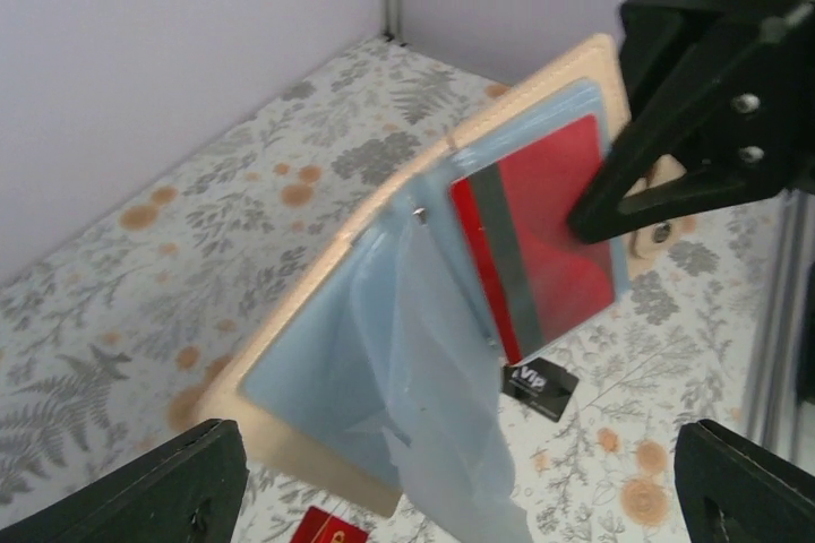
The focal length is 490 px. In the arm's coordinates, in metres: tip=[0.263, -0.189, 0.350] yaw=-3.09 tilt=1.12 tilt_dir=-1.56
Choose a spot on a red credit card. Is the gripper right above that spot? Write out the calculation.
Red credit card: pixel (545, 274)
Going straight down, the gripper lands: below the picture
Offset right in the picture ~ 0.034 m
Offset up in the picture ~ 0.077 m
Picture right, in the arm's axes = (cos(yaw), sin(yaw)) = (cos(-3.09), sin(-3.09)) = (-0.999, -0.052)
Picture up, in the arm's axes = (-sin(yaw), cos(yaw)) = (0.052, -0.999)
Move = offset right * picture right + offset up * picture up = 0.034 * (-0.999, -0.052) + 0.077 * (0.052, -0.999) = (-0.030, -0.079) m
New position = tip + move = (0.263, -0.189) + (-0.030, -0.079) = (0.233, -0.268) m
Distance to move = sqrt((-0.030)**2 + (-0.079)**2) = 0.085 m
Lined up (within 0.02 m)? 0.085 >= 0.02, so no
